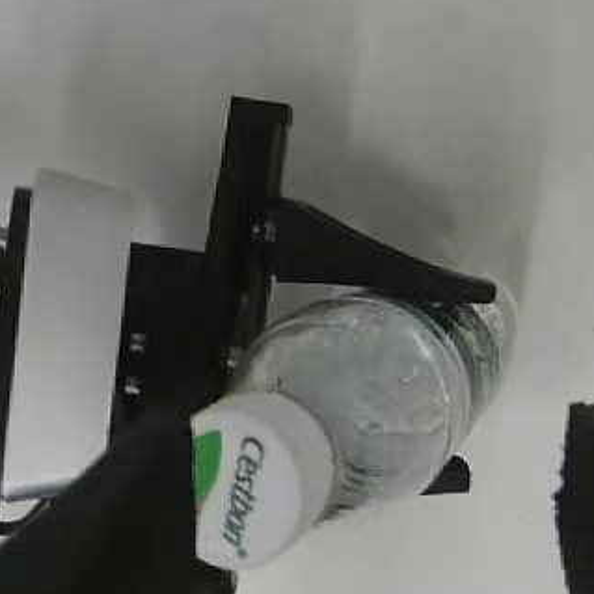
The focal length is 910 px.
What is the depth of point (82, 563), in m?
0.082
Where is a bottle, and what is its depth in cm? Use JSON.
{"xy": [360, 391], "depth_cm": 22.9}
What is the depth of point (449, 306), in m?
0.280
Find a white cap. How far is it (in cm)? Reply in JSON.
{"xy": [261, 447], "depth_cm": 17.0}
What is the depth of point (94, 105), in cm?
37.2
